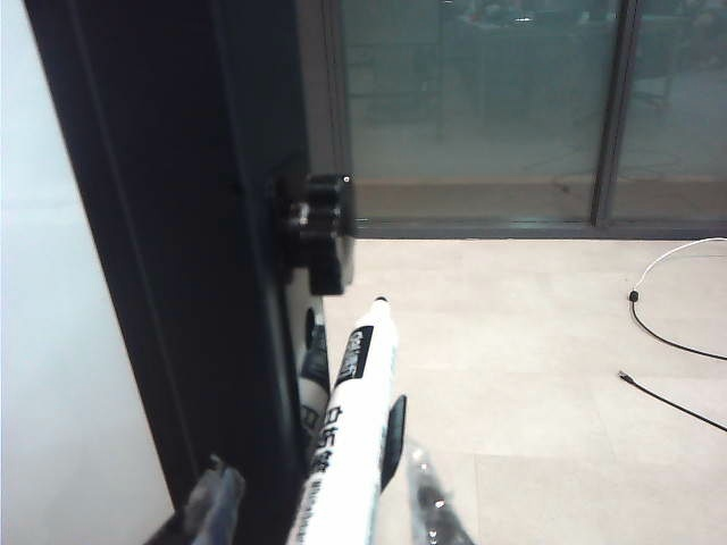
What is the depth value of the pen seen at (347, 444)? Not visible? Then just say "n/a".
0.11 m

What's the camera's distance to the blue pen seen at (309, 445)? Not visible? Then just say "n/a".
n/a

